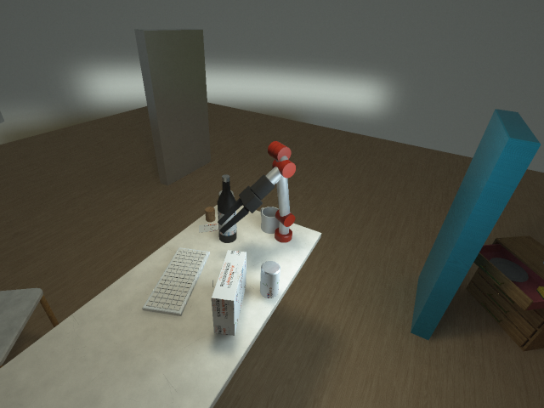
- nearer item, the mug at x=268, y=222 vs the can at x=269, y=279: the can
- nearer item, the bottle at x=223, y=208 vs the spot at x=147, y=365: the spot at x=147, y=365
- nearer item, the spot at x=150, y=368 vs the keyboard at x=177, y=282: the spot at x=150, y=368
